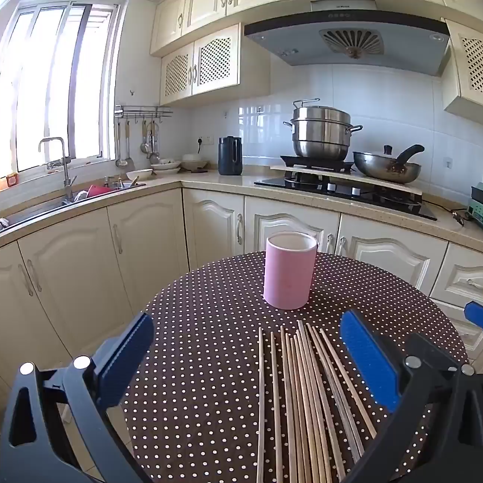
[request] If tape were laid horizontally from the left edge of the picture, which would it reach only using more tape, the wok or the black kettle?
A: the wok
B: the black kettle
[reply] A
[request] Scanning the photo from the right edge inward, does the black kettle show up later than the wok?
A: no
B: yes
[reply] B
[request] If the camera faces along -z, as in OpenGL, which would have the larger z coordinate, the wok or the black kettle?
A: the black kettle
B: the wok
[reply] B
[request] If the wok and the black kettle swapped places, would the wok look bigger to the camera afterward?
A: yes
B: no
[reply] B
